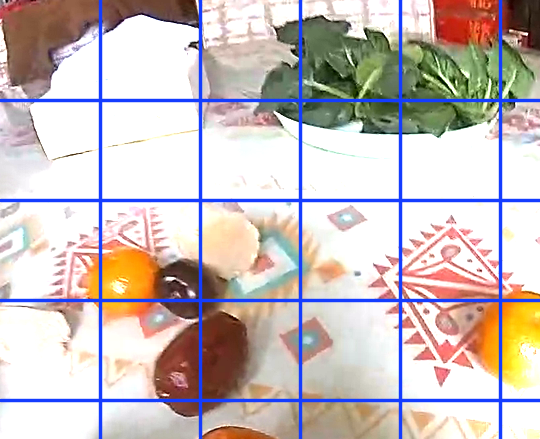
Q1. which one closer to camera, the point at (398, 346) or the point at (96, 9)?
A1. the point at (398, 346)

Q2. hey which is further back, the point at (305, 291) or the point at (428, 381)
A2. the point at (305, 291)

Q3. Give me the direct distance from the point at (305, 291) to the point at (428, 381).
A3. approx. 7.2 centimetres

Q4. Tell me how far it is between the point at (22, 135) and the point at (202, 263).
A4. approx. 39.6 centimetres

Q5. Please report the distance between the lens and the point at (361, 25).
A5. approx. 81.0 centimetres

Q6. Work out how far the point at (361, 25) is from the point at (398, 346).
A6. approx. 74.4 centimetres

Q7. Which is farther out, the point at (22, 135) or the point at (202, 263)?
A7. the point at (22, 135)

